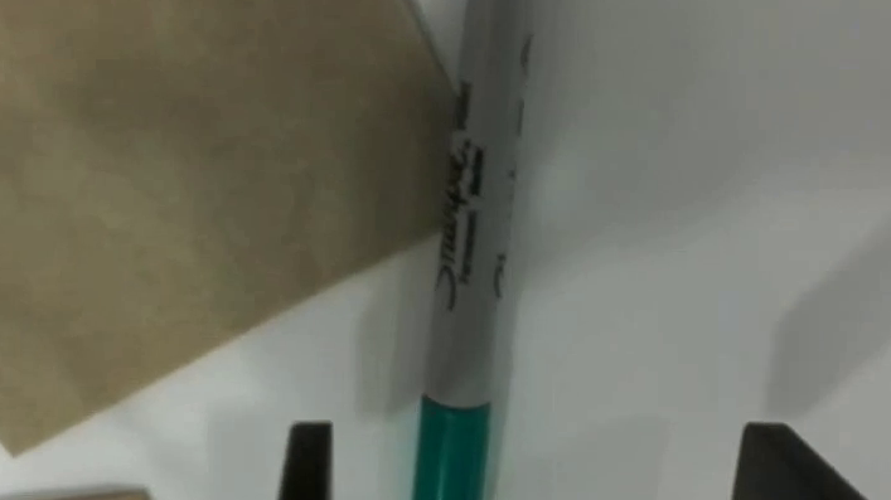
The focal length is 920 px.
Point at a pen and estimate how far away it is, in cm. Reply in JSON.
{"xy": [470, 277], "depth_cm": 16.1}
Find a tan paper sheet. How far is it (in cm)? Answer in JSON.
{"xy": [95, 107], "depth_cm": 15.8}
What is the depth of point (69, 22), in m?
0.153
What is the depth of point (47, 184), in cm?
16.2
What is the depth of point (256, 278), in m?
0.169
